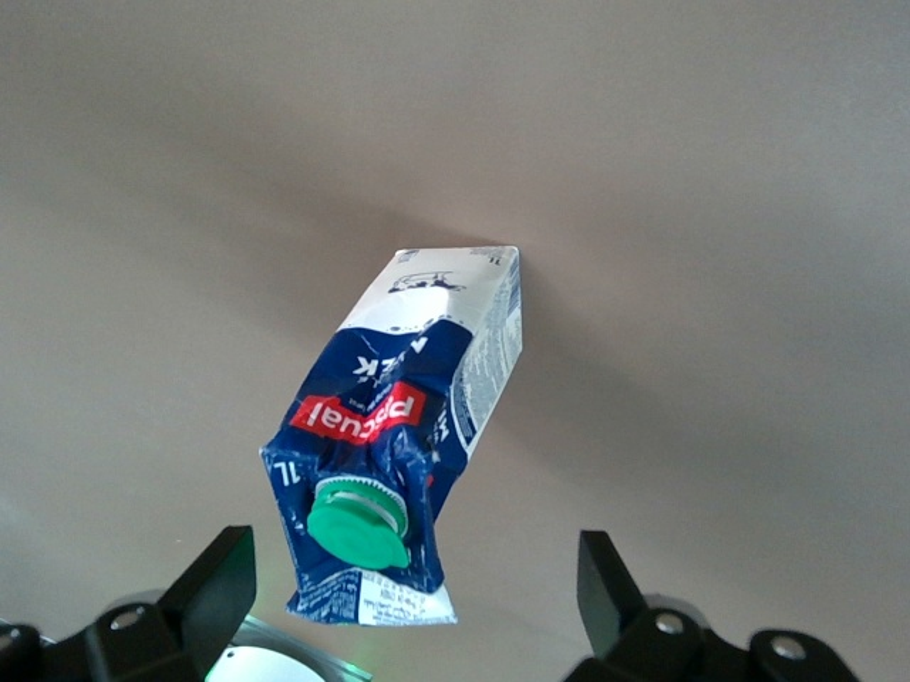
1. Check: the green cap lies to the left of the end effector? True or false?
True.
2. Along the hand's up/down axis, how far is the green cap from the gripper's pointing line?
0.008 metres up.
